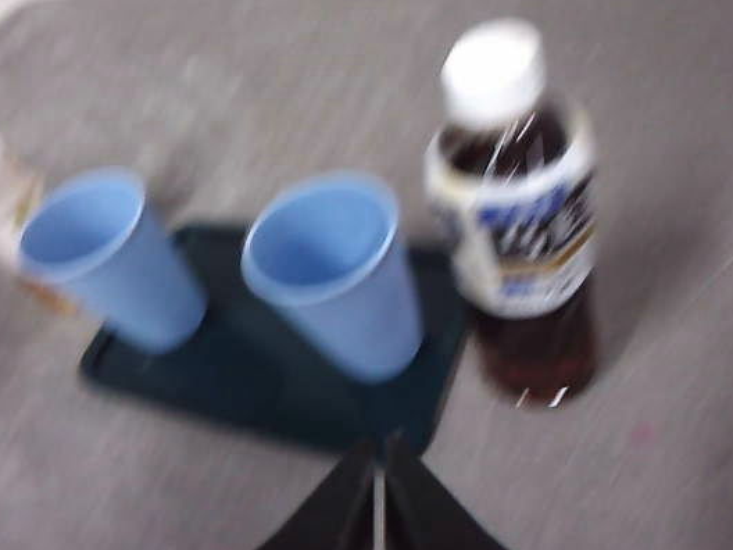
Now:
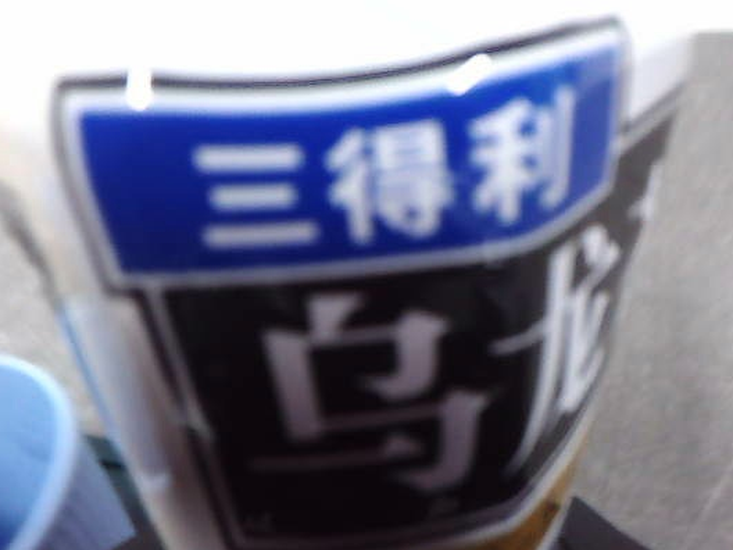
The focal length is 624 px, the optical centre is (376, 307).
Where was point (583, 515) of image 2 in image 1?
on the gripper
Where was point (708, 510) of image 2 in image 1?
[732, 265]
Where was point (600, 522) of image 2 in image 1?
on the gripper
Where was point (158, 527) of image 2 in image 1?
on the gripper
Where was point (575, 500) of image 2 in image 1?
on the gripper
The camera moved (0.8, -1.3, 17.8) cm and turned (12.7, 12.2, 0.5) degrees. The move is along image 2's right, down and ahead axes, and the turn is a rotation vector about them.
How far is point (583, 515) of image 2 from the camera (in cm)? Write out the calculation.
In image 1: it moves with the camera, so can't triangulate
Depth: about 9.0 cm
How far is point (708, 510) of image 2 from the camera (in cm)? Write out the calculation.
In image 1: (732, 265)
Lens distortion: small
Without the rotation = (732, 265) rotated by (-12.7, -12.2, -0.5) degrees = (575, 400)
Disparity in x = 575 - 708 = -133 px
Pixels from centre = 575 - 376 = 199 px
Depth = (focal length * move right - pixels from centre * move ahead) / disparity = (624 * 0.8 - 199 * 17.8) / (-133) = (499.2 - 3542.2) / (-133) = -3043 / (-133) = 22.9 cm
